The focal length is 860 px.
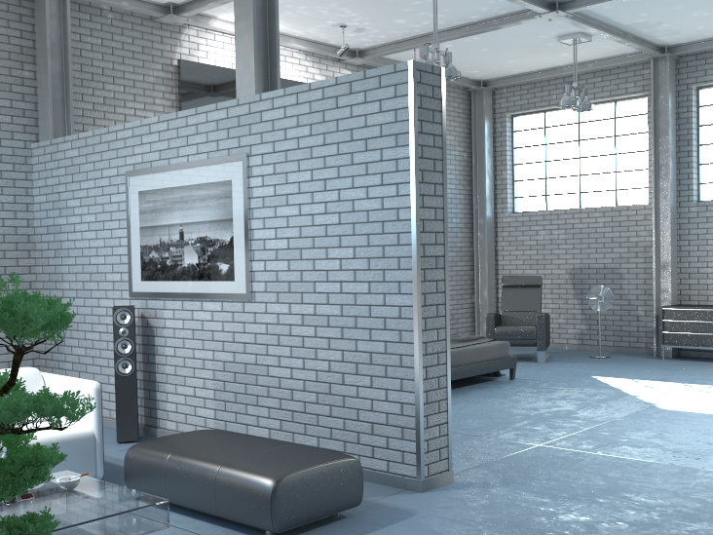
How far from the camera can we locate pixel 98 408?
523 cm

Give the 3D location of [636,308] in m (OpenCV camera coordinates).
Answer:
(3.81, 0.56, 11.74)

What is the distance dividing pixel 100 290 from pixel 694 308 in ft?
23.6

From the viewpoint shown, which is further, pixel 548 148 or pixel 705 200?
pixel 548 148

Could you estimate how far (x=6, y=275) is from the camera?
7820 mm

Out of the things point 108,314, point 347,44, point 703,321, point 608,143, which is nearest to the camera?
point 108,314

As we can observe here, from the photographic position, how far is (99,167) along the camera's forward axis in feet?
23.8

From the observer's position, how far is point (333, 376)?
5466 mm

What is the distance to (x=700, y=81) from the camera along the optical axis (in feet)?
36.4

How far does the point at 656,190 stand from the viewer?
11.3 meters

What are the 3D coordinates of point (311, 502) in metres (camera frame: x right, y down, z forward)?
(-0.23, 1.17, 4.29)

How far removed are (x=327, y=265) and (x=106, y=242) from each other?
8.43 feet

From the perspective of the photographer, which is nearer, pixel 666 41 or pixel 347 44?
pixel 347 44

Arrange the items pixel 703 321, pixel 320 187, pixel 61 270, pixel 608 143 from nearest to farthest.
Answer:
1. pixel 320 187
2. pixel 61 270
3. pixel 703 321
4. pixel 608 143

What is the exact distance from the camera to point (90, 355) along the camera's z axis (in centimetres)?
743

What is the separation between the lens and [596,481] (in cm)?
515

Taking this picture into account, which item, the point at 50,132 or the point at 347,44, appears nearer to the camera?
the point at 50,132

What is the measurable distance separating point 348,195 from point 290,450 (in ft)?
5.36

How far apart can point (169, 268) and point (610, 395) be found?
4416 millimetres

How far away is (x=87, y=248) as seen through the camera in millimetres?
7409

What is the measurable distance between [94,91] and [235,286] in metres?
3.51

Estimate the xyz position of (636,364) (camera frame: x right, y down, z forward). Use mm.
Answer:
(3419, 1191, 10519)

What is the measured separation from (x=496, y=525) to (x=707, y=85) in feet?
28.3
